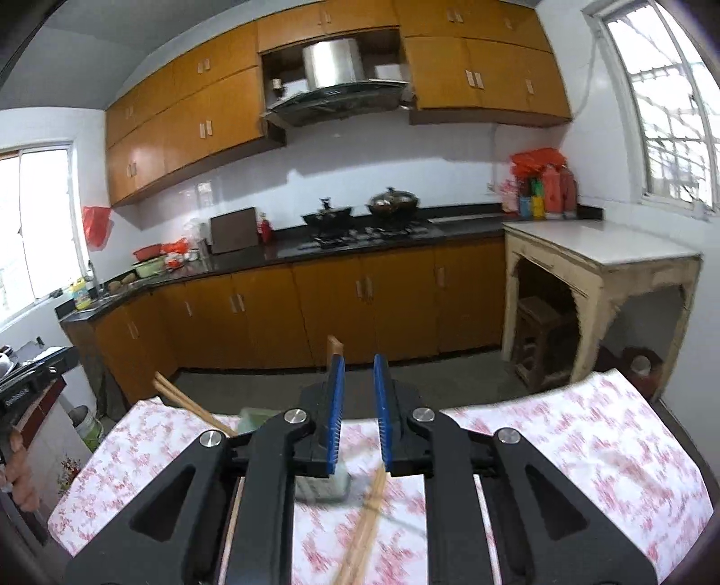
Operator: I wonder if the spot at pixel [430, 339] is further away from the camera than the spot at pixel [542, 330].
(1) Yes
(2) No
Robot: 1
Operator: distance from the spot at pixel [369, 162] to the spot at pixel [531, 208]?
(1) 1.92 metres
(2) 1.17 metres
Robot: 2
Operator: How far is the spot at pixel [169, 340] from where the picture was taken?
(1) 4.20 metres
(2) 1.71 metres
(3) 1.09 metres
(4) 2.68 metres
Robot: 2
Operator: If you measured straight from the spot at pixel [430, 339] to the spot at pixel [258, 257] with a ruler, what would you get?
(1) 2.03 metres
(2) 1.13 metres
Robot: 2
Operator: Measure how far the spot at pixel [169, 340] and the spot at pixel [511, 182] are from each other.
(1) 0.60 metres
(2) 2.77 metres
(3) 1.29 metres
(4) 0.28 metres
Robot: 2
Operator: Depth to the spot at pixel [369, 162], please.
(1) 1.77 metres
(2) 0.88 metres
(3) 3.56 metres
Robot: 1
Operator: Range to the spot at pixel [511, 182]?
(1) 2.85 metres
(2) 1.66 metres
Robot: 2
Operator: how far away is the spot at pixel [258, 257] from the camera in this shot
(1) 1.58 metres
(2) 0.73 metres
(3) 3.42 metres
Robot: 1
